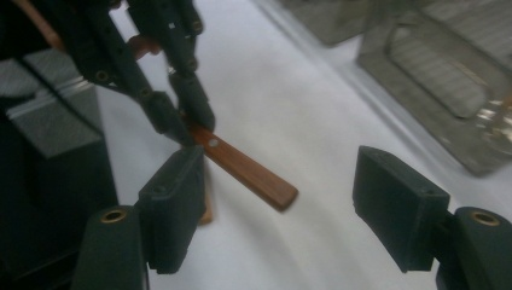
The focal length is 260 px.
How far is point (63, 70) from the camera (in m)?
1.231
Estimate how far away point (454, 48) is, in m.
0.164
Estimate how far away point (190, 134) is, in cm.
17.0
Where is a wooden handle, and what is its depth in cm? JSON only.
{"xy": [275, 191], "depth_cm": 14.6}
